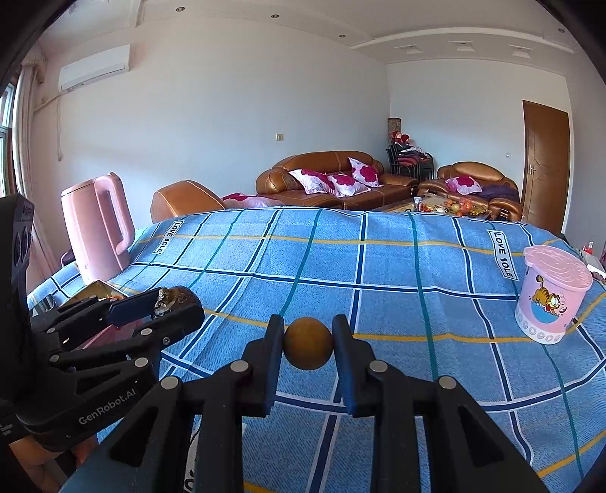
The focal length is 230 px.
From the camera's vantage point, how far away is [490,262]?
0.844 ft

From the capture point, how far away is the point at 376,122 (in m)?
3.446

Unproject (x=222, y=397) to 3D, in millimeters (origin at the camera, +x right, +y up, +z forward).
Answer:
(-26, -42, 60)

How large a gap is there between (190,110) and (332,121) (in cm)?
197.1

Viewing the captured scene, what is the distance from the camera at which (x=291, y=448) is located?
11.9cm

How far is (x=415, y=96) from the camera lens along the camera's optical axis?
10.019 feet

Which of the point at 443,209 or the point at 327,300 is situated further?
the point at 443,209

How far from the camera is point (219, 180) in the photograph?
2262mm

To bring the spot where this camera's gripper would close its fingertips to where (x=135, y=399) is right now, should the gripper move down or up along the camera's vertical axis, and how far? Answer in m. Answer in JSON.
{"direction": "down", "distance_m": 0.021}

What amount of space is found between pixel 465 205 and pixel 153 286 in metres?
1.967

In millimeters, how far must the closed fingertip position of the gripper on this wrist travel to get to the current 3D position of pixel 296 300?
137

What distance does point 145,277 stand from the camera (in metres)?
0.343

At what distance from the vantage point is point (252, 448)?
11.9 cm

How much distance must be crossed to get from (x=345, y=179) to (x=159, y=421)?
8.743 ft

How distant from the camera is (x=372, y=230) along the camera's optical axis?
0.332 metres

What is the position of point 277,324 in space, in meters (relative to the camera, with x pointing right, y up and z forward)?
(-0.013, -0.030, 0.108)

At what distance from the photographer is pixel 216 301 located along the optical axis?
0.904 feet

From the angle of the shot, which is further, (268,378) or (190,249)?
(190,249)

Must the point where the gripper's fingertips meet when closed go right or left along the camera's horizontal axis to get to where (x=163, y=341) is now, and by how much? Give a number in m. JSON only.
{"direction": "left", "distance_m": 0.080}

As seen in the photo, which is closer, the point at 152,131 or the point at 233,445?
the point at 233,445

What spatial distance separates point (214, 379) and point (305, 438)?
104mm

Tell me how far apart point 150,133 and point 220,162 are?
850 mm

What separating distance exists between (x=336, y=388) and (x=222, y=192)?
8.210 feet

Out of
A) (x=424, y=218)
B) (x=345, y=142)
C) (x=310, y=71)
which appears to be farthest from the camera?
(x=345, y=142)

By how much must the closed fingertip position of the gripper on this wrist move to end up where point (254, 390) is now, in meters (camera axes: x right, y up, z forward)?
(-0.018, -0.007, -0.061)

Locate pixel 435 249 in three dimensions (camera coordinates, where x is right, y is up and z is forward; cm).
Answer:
(17.9, 1.6, 28.6)

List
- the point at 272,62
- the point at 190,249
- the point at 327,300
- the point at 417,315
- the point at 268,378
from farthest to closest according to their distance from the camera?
1. the point at 272,62
2. the point at 190,249
3. the point at 327,300
4. the point at 417,315
5. the point at 268,378
